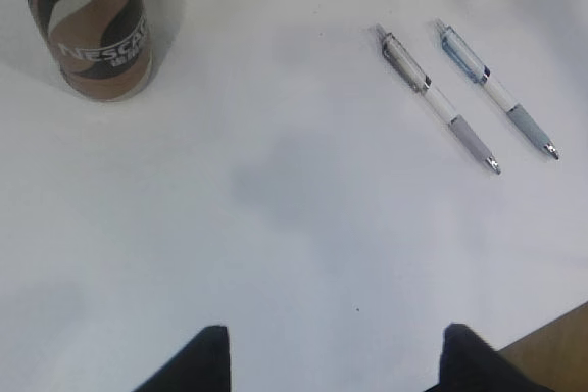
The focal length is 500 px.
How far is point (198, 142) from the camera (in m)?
0.341
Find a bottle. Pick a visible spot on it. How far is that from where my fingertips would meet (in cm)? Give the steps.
Where the fingertips would meet: pixel (336, 361), depth ≈ 12.0 cm
Bottle: pixel (98, 41), depth ≈ 26.5 cm
Forward = object depth − fingertip depth = 26.5 − 12.0 = 14.5 cm
Right of the fingertips ≈ -12.2 cm
Down from the fingertips ≈ -13.0 cm
Distance = √(forward² + right² + down²) = √(14.5² + (-12.2)² + (-13.0)²) = 23.0 cm
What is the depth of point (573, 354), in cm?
113.3
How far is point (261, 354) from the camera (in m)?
0.323
